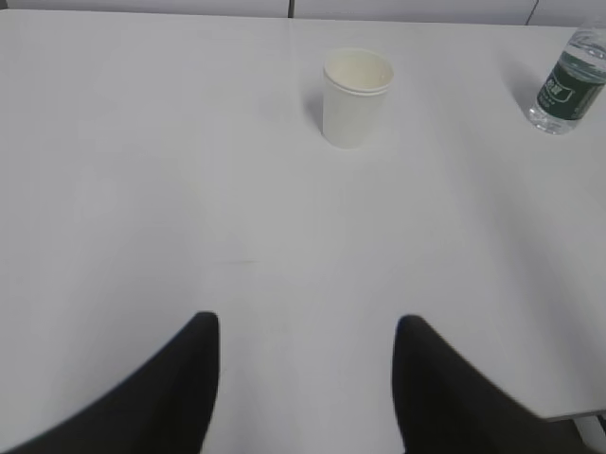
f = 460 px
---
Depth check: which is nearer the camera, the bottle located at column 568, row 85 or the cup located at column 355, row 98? the cup
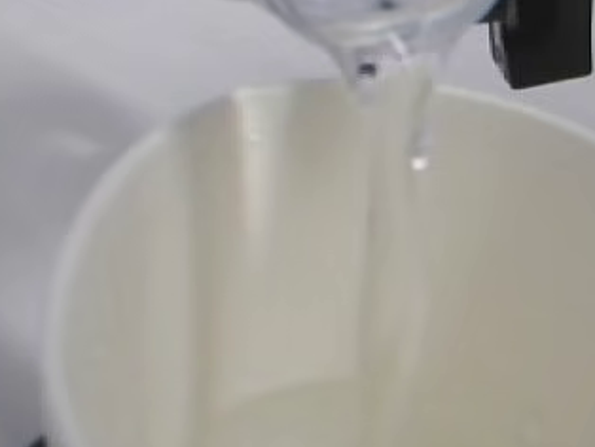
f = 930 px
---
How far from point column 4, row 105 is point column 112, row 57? 5.4 cm
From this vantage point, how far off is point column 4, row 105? 32.2 cm
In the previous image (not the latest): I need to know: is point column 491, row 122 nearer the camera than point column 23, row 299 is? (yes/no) no
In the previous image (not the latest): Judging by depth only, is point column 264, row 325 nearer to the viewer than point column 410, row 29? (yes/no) yes
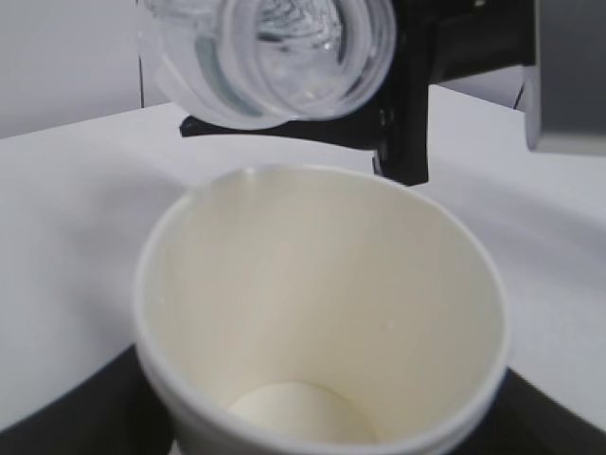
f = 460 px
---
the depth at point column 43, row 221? 26.6 cm
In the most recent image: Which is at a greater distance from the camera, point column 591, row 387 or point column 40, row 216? point column 40, row 216
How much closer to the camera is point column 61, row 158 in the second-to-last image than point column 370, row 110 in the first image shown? 17.1 cm
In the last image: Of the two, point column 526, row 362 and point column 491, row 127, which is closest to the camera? point column 526, row 362
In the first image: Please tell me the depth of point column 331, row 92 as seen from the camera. 45.9 cm
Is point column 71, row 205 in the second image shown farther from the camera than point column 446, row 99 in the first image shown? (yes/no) no
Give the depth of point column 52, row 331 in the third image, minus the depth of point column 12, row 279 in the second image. -4.8 cm
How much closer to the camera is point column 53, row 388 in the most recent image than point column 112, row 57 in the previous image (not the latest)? 18.4 cm
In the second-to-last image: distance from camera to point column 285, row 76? 36.4 cm
